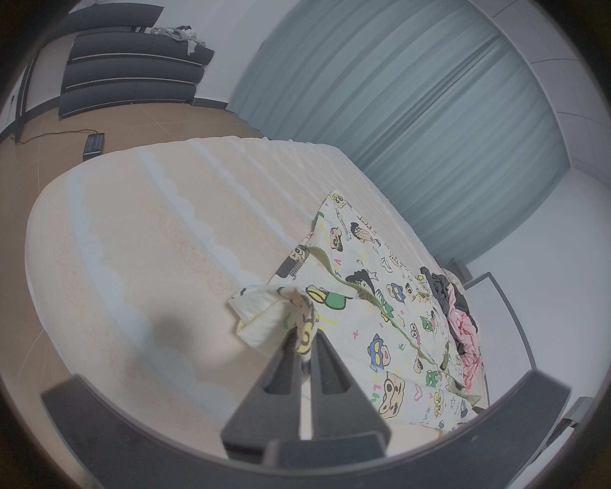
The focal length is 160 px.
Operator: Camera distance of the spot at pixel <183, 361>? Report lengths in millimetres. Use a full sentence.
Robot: The depth of the spot at pixel <183, 361> is 64mm.
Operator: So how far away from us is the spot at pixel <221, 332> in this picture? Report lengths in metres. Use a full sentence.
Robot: Relative to the camera, the spot at pixel <221, 332> sits at a depth of 0.088m.
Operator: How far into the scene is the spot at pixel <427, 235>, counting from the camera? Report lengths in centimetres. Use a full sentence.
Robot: Seen from the camera, the spot at pixel <427, 235> lies at a depth of 154.0cm.
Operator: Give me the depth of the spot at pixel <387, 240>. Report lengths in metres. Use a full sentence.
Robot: The range from the camera to the spot at pixel <387, 240> is 0.465m.
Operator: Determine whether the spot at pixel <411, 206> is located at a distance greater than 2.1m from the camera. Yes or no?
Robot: no
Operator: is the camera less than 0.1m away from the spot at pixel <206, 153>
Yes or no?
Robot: no
